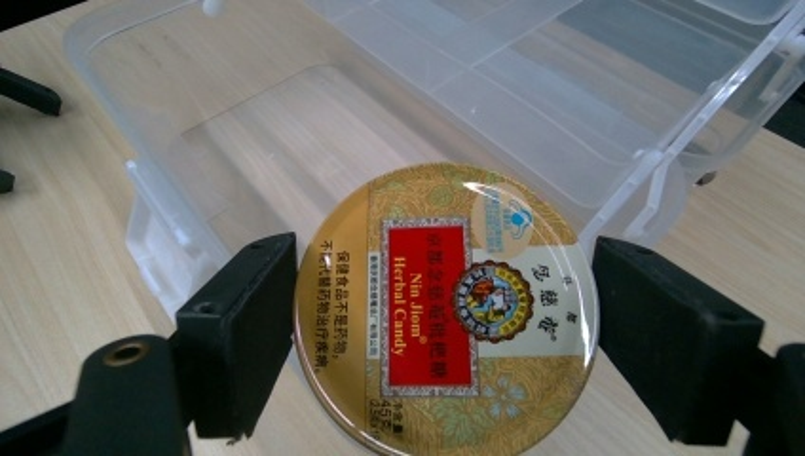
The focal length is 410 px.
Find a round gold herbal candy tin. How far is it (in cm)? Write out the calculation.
Position in the image: (449, 299)
Opposite edges: (297, 308), (597, 308)
Size in the image = 597 − 297 = 300 px
Physical size ≈ 6.3 cm
Distance from the camera = focal length × physical size / size in the image = 410 × 6.3 / 300 = 8.6 cm
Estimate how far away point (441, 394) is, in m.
0.081
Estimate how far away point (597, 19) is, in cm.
41.6
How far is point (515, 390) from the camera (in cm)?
8.1
